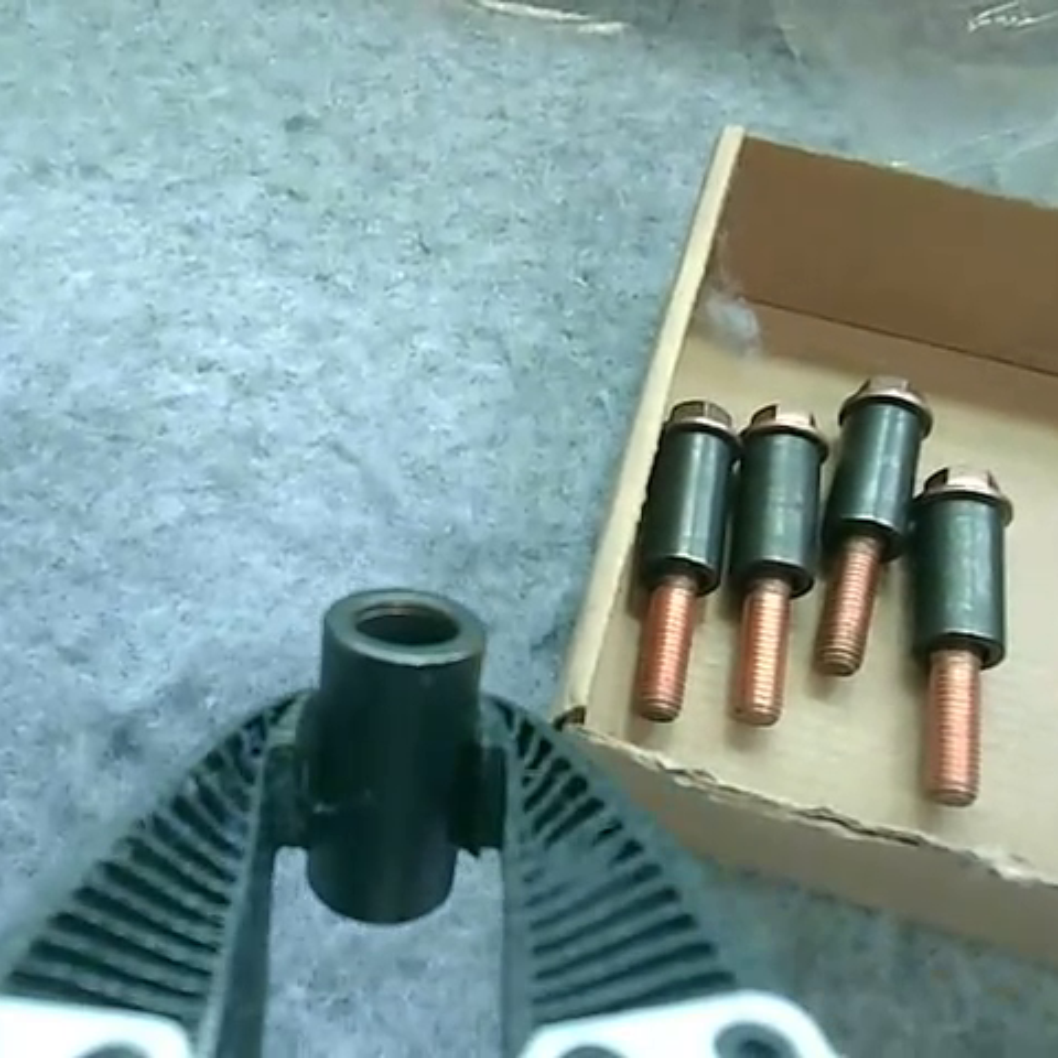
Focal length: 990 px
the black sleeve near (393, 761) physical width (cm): 2
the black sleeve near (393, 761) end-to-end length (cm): 4
